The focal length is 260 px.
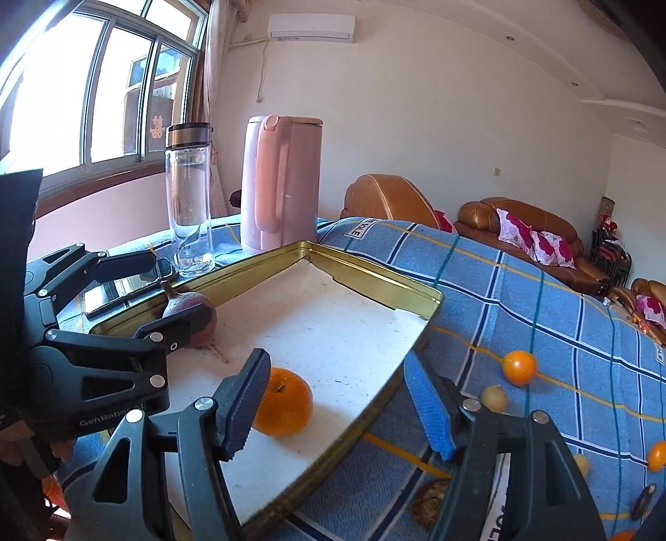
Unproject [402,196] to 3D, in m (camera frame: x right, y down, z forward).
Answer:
(0.345, -0.465, 1.235)

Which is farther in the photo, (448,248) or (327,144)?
(327,144)

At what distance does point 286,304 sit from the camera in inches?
10.92

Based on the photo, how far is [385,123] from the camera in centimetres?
200.5

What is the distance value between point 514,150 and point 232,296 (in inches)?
123.83

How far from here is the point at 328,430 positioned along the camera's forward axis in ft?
0.504

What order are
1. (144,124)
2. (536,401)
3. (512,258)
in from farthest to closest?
1. (144,124)
2. (512,258)
3. (536,401)

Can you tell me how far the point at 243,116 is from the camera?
1.910 metres

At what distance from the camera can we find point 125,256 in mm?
144

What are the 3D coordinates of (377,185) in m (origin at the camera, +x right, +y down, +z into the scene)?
(0.227, -0.553, 1.308)

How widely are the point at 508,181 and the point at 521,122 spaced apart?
0.776 metres

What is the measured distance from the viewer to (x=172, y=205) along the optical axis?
282 mm

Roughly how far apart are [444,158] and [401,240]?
2.350 meters

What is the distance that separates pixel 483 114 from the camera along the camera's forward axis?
6.161 ft

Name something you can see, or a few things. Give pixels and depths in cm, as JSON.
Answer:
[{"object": "checked cloth", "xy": [541, 300], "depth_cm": 27.1}]

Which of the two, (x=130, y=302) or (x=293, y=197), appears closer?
(x=130, y=302)

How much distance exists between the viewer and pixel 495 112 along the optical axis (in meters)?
1.848

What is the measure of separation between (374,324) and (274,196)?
7.84 inches
